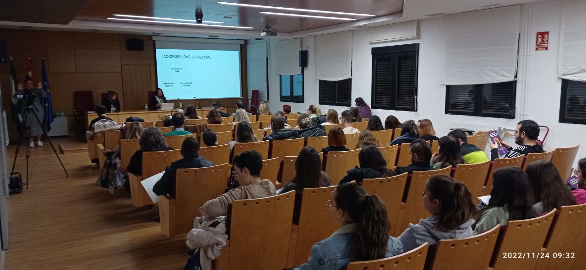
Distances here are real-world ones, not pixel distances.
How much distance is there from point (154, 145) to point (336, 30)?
24.3 feet

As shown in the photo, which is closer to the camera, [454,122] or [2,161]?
[2,161]

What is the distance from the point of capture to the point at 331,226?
10.3 feet

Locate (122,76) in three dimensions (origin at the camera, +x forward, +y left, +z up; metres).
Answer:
(12.73, 5.58, 1.93)

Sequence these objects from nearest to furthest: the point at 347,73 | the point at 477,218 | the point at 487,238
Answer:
the point at 487,238 → the point at 477,218 → the point at 347,73

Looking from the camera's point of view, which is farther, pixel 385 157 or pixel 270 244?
pixel 385 157

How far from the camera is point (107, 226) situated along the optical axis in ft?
14.5

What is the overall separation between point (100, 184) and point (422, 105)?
6663 millimetres

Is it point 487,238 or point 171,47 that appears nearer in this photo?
point 487,238

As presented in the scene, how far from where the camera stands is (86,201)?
5.34 metres

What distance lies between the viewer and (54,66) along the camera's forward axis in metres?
11.6

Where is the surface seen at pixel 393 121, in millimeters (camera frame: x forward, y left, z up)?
(6520, -1672, 222)

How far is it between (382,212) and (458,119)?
6974mm

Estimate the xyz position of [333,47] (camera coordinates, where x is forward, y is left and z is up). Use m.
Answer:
(11.16, -1.15, 2.50)

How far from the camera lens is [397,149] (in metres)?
4.78

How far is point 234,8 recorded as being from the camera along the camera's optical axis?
25.2 ft

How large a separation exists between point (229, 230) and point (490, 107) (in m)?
6.57

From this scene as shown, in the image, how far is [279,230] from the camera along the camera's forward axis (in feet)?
9.16

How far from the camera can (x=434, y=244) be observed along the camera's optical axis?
1923 millimetres

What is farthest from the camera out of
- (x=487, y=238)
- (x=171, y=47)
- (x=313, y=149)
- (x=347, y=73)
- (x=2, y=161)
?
(x=171, y=47)

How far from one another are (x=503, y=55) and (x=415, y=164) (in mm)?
4654

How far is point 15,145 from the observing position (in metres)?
10.5

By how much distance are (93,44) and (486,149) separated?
11.4m
